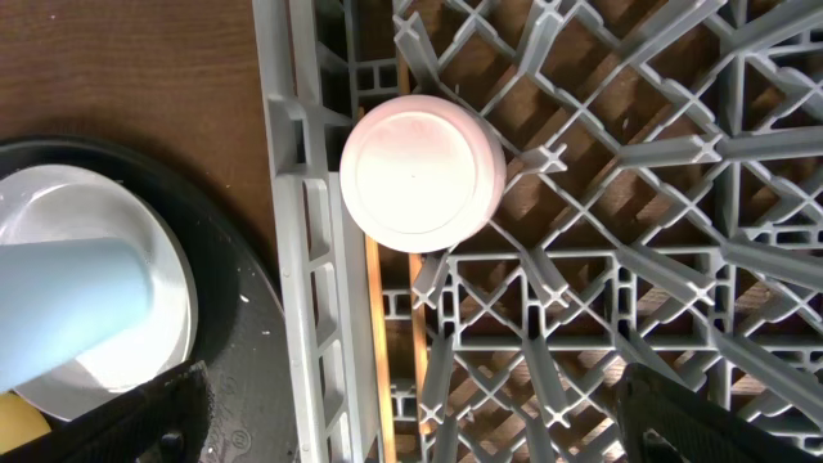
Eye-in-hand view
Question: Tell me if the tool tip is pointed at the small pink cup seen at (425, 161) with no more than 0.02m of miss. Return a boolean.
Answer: false

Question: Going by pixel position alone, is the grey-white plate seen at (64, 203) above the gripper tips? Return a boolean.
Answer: true

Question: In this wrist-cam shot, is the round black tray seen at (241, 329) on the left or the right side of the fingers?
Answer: left

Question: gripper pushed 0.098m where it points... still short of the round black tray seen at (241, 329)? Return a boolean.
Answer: true

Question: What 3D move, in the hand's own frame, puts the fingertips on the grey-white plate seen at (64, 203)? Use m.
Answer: left by 0.250m, down by 0.035m, forward by 0.206m

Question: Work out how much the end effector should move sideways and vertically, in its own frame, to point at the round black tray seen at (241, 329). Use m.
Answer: left by 0.118m, down by 0.113m

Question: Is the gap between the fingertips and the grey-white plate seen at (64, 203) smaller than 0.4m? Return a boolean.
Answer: true

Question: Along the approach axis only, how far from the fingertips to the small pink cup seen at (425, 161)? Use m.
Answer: approx. 0.076m

